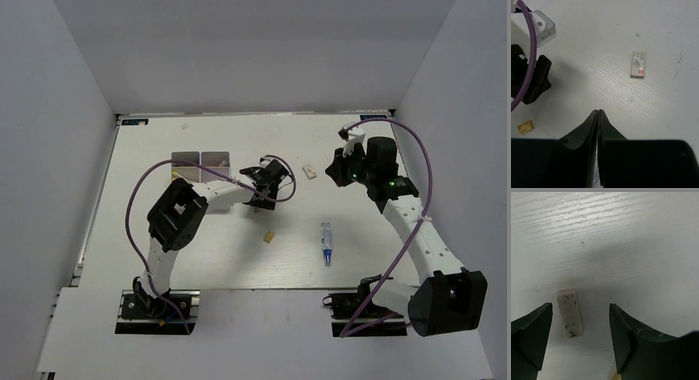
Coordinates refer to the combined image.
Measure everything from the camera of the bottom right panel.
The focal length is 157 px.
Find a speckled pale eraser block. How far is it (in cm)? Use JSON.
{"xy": [569, 318], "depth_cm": 17.0}
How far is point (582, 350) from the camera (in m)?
0.194
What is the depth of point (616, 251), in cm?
15.5
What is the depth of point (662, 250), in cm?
15.3
